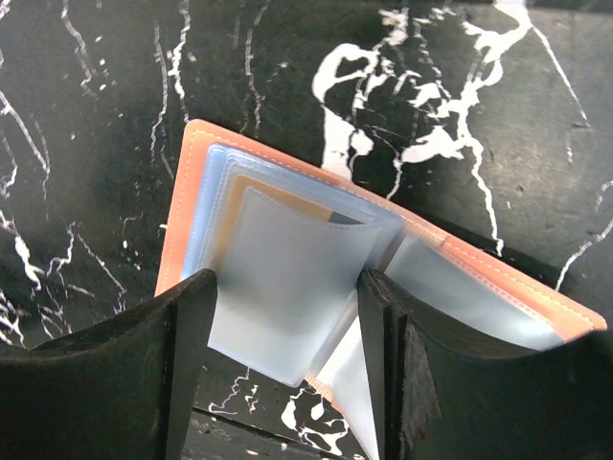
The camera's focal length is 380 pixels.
<question>To grab the salmon cover near (175, 205), should the gripper move toward the right or left side of the image?
(a) left
(b) right</question>
<answer>(a)</answer>
<question>If the photo were rotated a quarter turn counterclockwise, would the salmon cover near (175, 205) end up nearer the bottom or top?
(a) bottom
(b) top</question>
<answer>(a)</answer>
